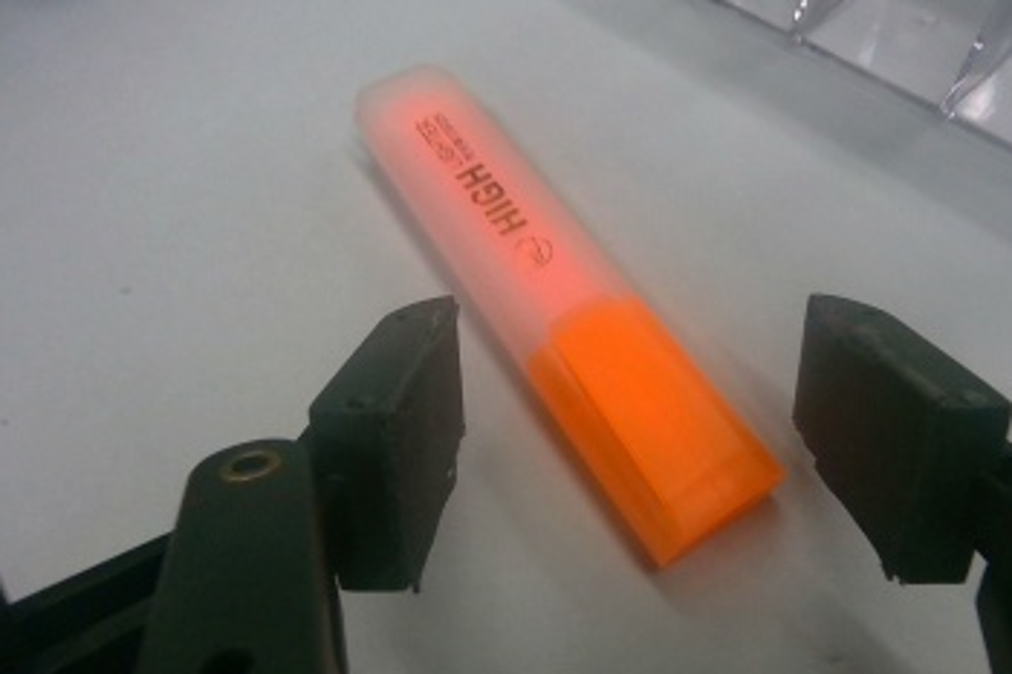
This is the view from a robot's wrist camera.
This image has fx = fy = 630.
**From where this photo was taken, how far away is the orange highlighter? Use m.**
0.095 metres

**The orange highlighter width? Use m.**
0.023 metres

